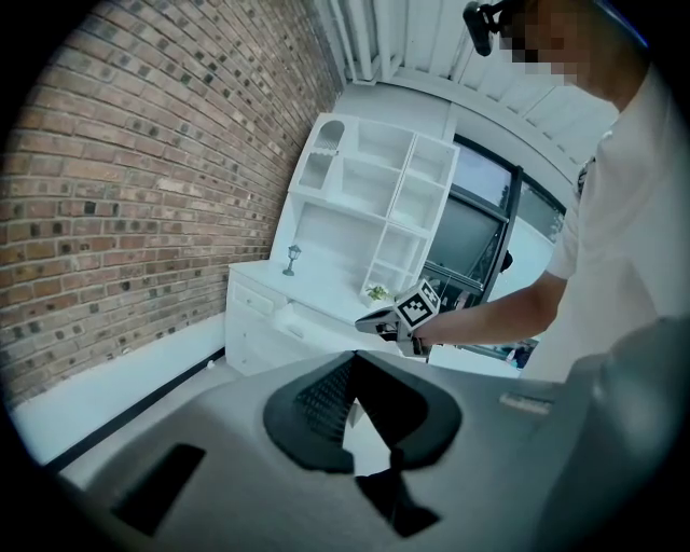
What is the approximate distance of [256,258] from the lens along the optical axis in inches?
45.62

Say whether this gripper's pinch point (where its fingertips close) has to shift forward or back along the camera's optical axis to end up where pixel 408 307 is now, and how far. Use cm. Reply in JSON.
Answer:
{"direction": "forward", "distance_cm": 19.5}

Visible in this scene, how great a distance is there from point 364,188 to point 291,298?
37.83 inches

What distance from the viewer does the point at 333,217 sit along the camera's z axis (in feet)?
4.205

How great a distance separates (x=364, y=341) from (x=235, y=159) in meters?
1.150

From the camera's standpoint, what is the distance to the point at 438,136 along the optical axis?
3.459ft

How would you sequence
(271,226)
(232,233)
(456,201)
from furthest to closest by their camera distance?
1. (456,201)
2. (271,226)
3. (232,233)

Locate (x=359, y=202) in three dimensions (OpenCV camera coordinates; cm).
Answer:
(8.0, -54.2, 118.4)

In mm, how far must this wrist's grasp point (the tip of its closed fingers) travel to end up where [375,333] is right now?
270

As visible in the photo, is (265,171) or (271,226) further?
(271,226)

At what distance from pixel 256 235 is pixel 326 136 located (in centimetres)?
88.4

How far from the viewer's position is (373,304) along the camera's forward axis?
889 millimetres

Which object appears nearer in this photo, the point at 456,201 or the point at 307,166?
the point at 307,166

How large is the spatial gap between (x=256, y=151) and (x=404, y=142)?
100.0 cm

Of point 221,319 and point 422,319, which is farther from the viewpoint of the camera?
point 221,319

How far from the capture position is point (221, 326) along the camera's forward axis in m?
0.953

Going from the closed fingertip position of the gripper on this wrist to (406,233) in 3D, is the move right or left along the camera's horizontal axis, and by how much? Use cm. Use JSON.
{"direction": "right", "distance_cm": 38.1}

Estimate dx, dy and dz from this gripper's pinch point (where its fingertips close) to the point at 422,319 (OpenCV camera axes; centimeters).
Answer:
(13.5, 3.9, 18.7)

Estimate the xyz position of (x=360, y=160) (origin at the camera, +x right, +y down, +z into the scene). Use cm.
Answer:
(7.5, -73.4, 93.2)

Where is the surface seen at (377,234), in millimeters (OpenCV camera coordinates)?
(225, -301, 1240)

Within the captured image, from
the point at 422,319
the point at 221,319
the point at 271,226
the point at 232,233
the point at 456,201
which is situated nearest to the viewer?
the point at 422,319

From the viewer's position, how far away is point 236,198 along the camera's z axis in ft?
2.581

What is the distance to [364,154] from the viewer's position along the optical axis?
43.74 inches

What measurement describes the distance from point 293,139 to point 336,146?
0.340 metres

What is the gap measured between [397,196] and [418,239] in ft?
1.213

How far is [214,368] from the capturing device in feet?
2.791

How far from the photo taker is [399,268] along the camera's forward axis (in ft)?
3.462
